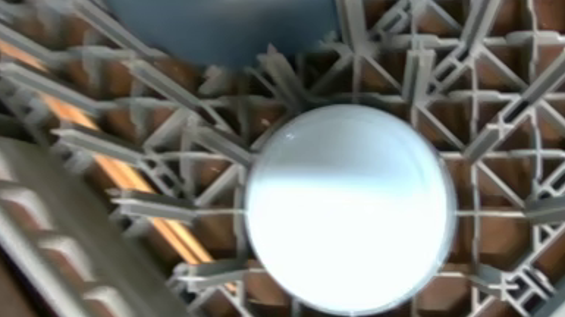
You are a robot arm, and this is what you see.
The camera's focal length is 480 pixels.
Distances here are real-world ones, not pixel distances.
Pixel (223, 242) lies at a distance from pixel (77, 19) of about 20 centimetres.
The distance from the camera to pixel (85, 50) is 36 centimetres.
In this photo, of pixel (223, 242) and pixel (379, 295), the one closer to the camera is pixel (379, 295).
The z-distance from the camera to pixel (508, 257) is 28 centimetres.
